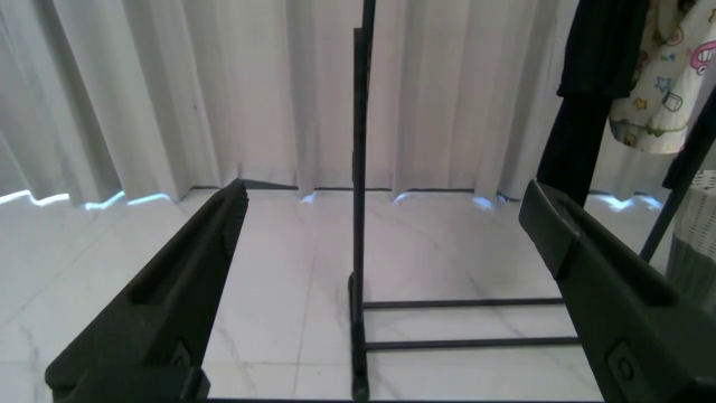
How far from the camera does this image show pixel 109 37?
4.107ft

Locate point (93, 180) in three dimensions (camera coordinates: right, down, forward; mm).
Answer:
(-1047, -94, 1432)

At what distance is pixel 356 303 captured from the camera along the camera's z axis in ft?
3.02

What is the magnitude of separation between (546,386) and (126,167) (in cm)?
162.1

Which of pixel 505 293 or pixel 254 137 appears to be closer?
pixel 505 293

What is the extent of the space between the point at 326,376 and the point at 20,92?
148.8 centimetres

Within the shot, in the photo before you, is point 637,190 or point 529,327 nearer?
point 529,327

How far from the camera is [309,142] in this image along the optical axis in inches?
60.84

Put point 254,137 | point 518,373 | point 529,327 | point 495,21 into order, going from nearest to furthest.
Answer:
point 518,373
point 529,327
point 495,21
point 254,137

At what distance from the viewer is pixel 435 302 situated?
1.07 metres

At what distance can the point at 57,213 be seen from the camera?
1.42 m

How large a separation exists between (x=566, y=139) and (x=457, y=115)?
35.76 inches

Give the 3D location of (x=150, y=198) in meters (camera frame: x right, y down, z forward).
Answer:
(-0.871, -0.023, 1.529)

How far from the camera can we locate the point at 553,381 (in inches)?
34.69

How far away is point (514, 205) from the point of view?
1.58 meters

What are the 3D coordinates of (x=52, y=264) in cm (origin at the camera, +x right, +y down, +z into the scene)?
(-98.2, 19.5, 115.9)

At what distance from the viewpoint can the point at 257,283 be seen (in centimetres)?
112.5

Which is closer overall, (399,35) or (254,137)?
(399,35)

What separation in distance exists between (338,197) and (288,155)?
0.954 feet

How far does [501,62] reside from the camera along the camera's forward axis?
4.565 feet

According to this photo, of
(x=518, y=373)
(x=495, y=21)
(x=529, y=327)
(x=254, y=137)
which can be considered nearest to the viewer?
(x=518, y=373)

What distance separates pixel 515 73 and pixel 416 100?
15.18 inches

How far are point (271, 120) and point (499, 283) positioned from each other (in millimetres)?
1072
